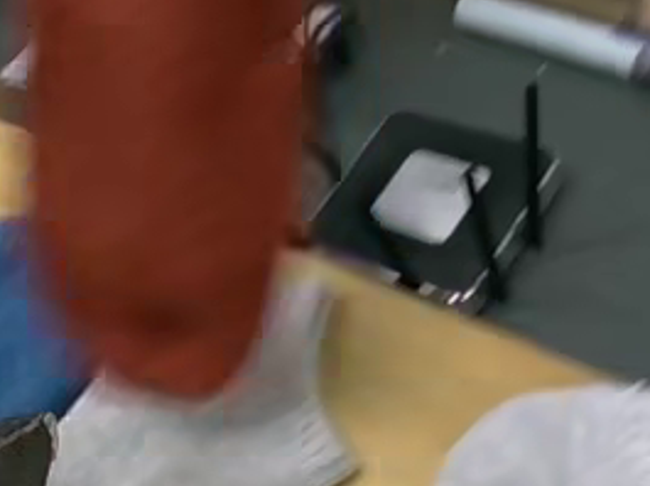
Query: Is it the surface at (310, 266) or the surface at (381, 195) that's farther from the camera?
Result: The surface at (381, 195) is further away.
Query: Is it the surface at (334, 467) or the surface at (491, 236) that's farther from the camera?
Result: The surface at (491, 236) is further away.
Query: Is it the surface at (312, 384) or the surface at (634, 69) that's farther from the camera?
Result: The surface at (634, 69) is further away.
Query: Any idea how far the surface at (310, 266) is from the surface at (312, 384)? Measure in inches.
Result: Estimated: 2.0 inches.
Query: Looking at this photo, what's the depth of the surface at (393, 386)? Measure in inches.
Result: Around 11.6 inches.
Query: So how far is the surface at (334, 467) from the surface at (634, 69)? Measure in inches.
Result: My estimate is 43.7 inches.
